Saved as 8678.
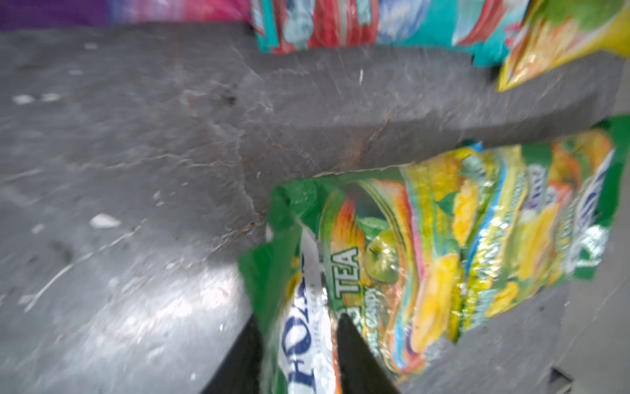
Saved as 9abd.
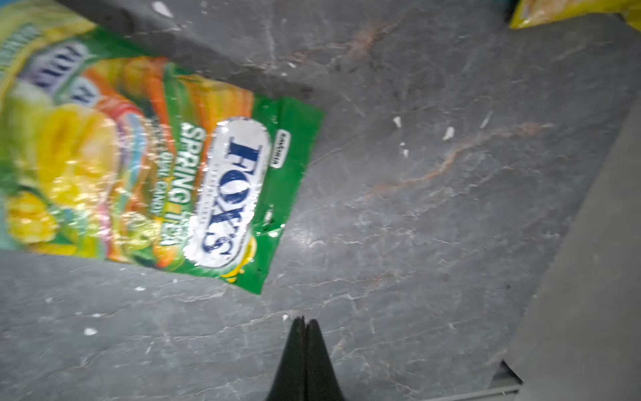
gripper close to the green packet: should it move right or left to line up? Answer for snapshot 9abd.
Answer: left
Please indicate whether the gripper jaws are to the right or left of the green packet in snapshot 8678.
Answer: left
